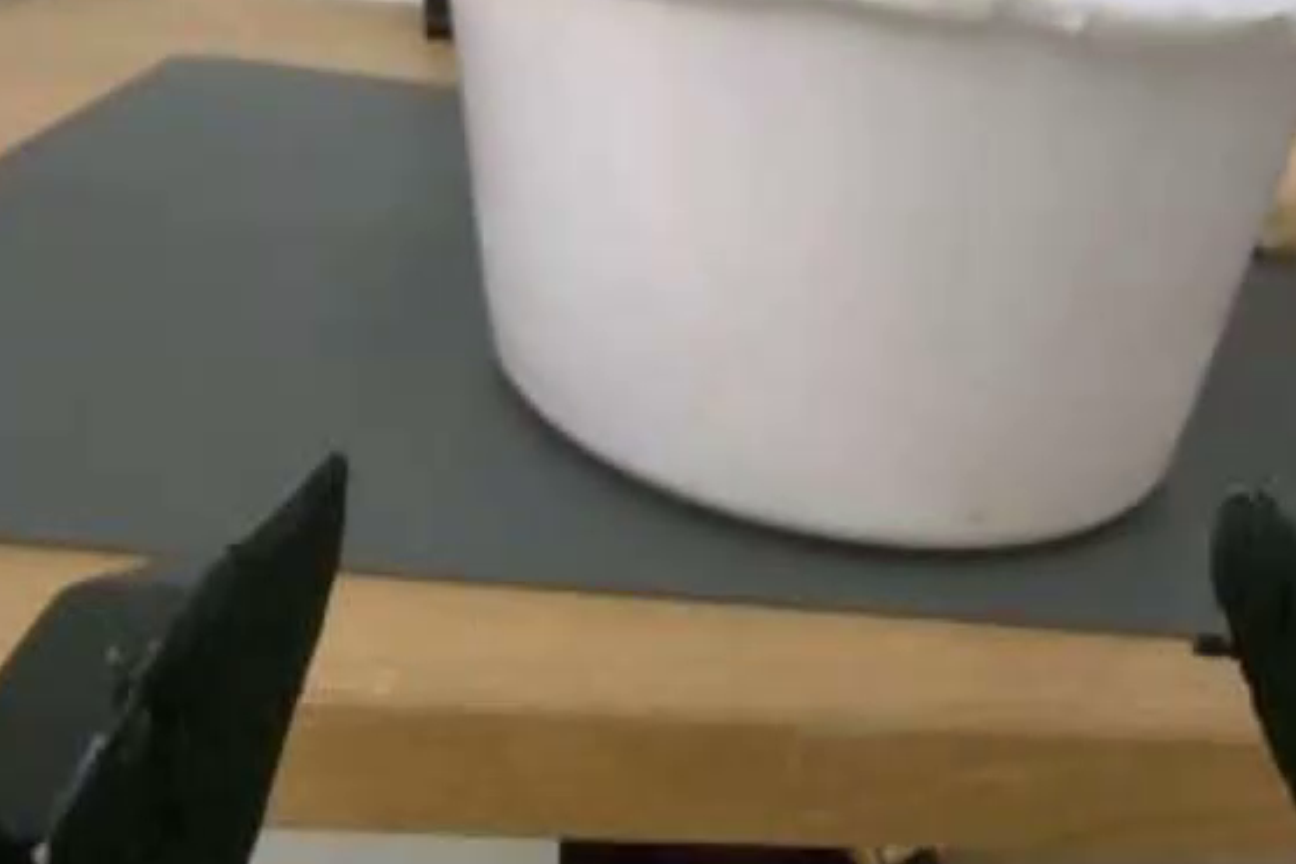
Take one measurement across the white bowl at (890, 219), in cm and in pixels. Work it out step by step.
Real span ≈ 17.2 cm
Edges: (473, 165), (1244, 266)
Apparent span = √((1244 - 473)² + (266 - 165)²) = 778 px
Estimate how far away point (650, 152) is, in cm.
22.0
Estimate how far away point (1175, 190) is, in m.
0.225
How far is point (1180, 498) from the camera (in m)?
0.297
